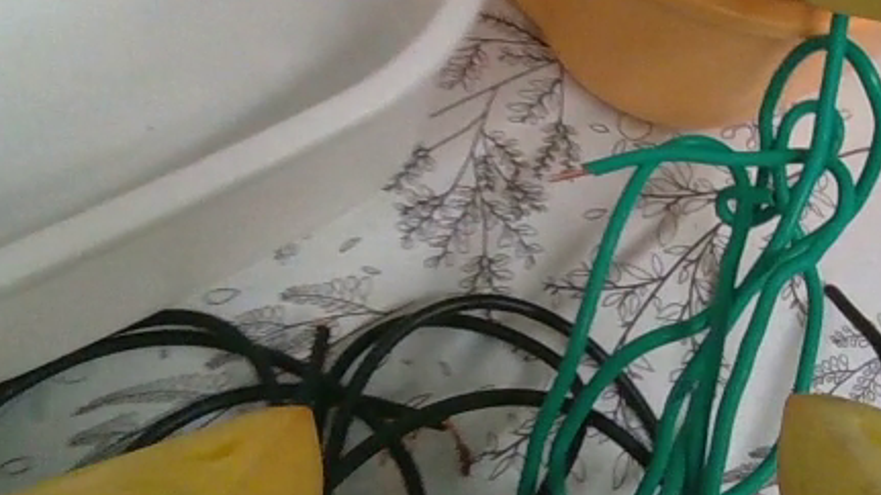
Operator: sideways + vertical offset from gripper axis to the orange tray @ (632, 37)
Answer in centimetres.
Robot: right 1.8 centimeters / up 2.0 centimeters
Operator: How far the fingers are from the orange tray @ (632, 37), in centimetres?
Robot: 9.5 centimeters
